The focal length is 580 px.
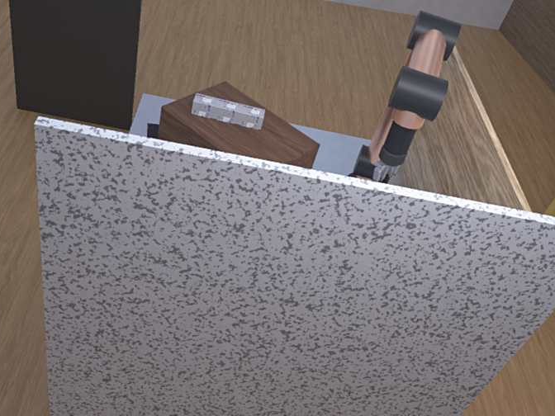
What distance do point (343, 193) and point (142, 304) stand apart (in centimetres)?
45.7

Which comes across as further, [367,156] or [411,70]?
[367,156]

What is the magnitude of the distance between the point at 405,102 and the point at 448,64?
58.9 centimetres

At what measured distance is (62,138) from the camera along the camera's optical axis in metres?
0.85

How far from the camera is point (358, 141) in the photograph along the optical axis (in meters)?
2.08

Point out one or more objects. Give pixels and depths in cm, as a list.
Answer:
- box (228, 111): 154.5 cm

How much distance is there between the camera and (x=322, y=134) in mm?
2059

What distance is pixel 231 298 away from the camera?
1093 millimetres

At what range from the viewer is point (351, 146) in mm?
2048

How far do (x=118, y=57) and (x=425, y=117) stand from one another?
1.77m

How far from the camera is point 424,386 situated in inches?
50.84

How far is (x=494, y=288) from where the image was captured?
106.5 cm

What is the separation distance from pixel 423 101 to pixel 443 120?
1.649 feet

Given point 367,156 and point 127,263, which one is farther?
point 367,156

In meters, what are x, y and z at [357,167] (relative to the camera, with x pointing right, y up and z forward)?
(0.241, 0.124, 1.760)

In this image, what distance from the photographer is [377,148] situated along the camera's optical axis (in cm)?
170.9

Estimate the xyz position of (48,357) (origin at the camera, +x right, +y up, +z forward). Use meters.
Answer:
(-0.485, -0.317, 1.234)
